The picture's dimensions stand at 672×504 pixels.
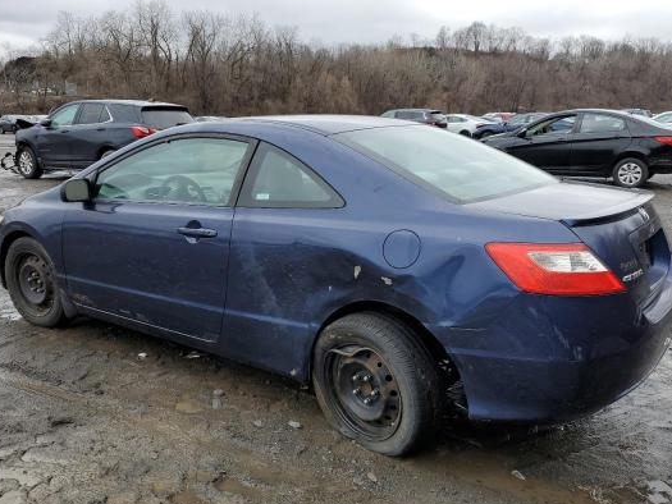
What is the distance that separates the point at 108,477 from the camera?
2.92m

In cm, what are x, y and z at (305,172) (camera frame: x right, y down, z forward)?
(-15, -40, 336)

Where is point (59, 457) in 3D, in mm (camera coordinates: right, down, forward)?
(-1273, 946, 3082)

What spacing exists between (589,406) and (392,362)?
0.83 metres

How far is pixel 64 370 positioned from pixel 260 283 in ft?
5.16

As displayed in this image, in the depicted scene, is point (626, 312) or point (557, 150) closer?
point (626, 312)

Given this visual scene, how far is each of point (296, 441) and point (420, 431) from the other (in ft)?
2.16

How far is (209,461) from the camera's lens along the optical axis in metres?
3.07

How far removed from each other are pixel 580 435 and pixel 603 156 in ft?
34.6

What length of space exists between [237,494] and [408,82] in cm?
7741

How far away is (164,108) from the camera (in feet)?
42.6

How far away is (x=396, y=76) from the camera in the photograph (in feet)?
249

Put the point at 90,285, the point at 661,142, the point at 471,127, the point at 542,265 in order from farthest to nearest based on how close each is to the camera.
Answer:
the point at 471,127, the point at 661,142, the point at 90,285, the point at 542,265

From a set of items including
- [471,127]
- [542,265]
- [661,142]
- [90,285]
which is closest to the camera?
[542,265]

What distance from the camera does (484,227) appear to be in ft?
9.17

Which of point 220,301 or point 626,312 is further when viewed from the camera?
point 220,301

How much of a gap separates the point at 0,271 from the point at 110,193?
139 centimetres

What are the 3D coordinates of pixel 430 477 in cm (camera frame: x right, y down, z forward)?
(42, 100, 296)

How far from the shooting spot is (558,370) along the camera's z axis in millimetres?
2659

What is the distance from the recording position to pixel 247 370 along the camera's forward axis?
161 inches

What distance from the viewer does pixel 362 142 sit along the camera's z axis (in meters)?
3.46

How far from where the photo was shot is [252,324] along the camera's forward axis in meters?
3.46

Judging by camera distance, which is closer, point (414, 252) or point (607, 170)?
point (414, 252)
